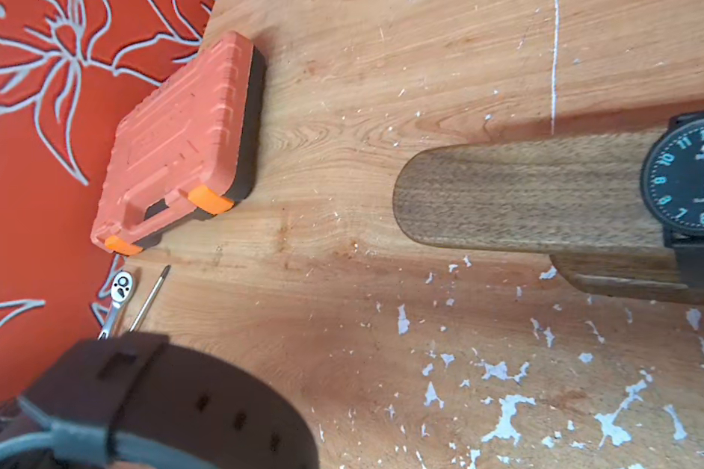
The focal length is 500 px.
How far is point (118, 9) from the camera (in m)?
0.714
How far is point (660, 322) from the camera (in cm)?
24.9
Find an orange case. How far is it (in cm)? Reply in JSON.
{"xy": [185, 146], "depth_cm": 54.4}
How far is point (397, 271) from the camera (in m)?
0.373
